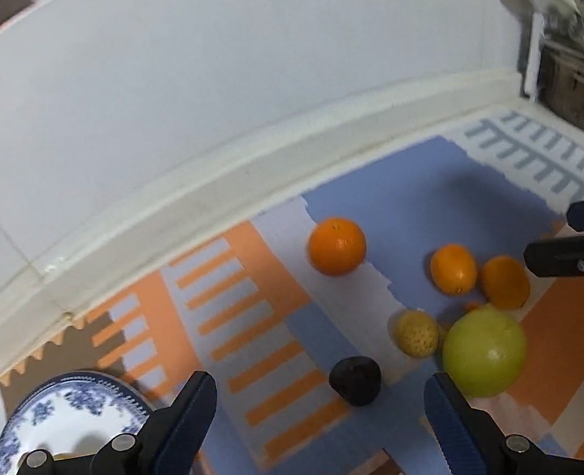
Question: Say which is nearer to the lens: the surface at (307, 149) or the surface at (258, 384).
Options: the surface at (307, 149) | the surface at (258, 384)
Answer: the surface at (258, 384)

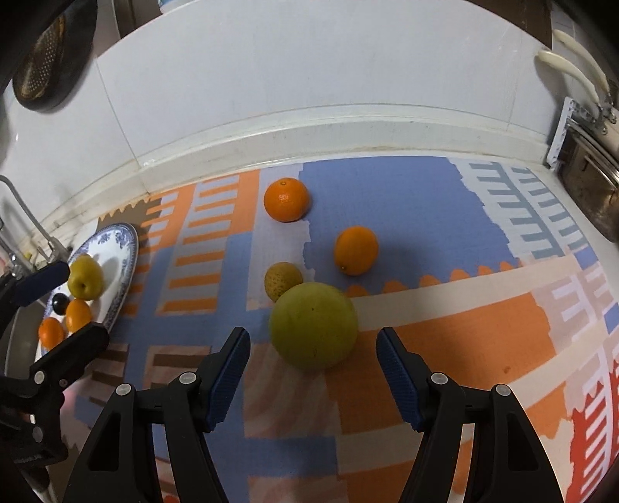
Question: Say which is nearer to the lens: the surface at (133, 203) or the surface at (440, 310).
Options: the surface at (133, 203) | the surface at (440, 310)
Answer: the surface at (440, 310)

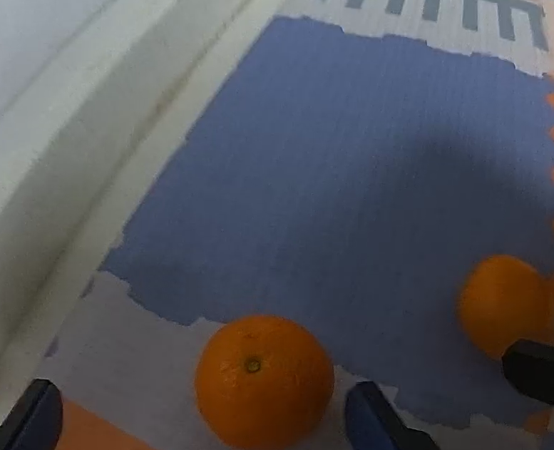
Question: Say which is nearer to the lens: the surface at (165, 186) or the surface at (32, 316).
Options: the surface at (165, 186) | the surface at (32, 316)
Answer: the surface at (32, 316)

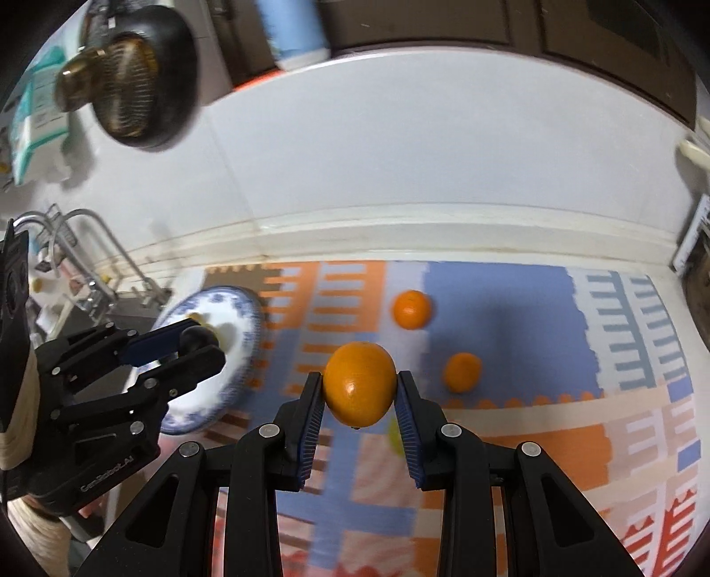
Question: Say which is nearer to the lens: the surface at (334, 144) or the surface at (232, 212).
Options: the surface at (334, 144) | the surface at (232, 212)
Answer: the surface at (334, 144)

